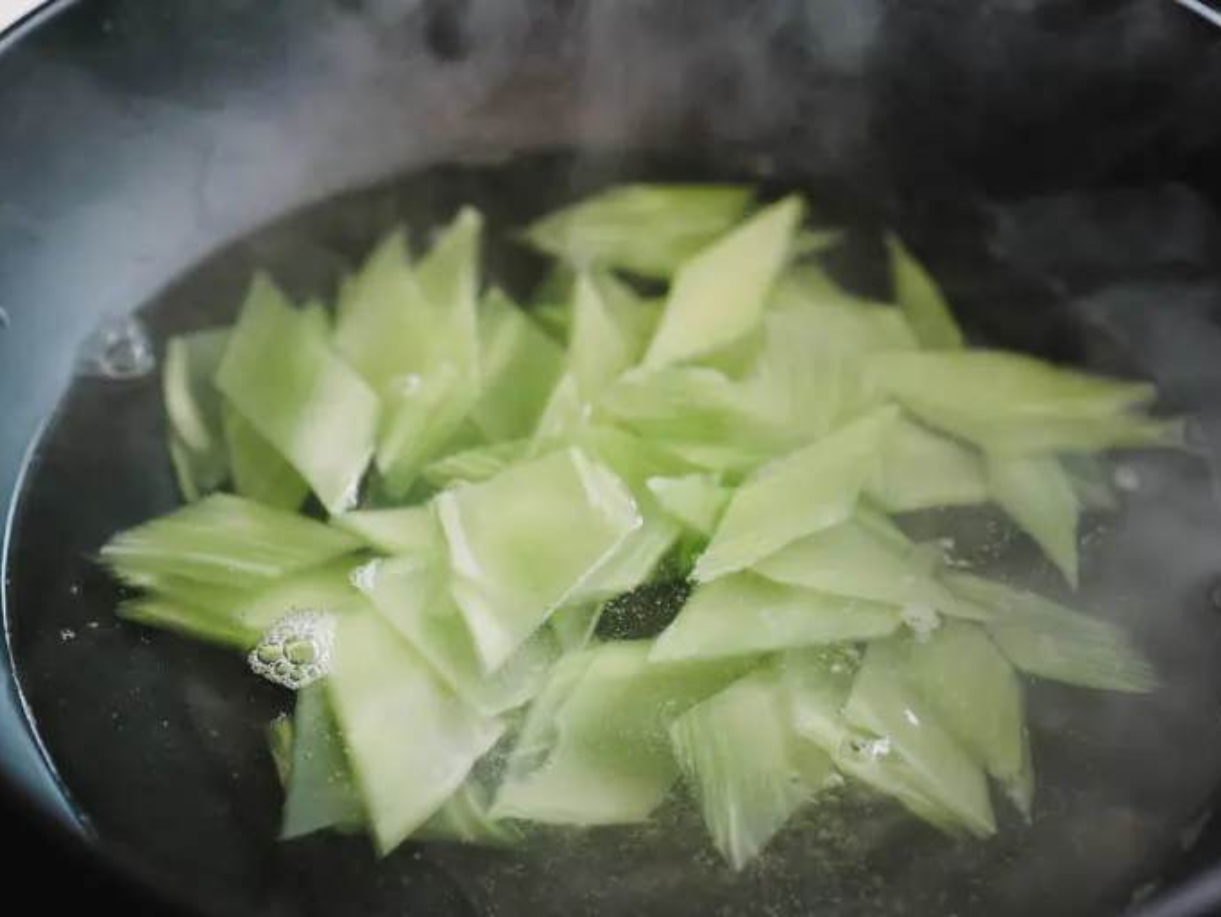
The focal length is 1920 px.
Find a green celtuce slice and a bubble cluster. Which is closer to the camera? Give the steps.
Green celtuce slice: pixel (1019, 402), depth ≈ 32.9 cm
Bubble cluster: pixel (296, 649), depth ≈ 29.4 cm
Comparison: 29.4 < 32.9
Answer: bubble cluster
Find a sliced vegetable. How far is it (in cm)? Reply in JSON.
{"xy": [224, 545], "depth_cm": 30.3}
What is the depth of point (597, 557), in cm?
29.4
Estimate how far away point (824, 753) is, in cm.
28.2
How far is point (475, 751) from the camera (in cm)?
28.1
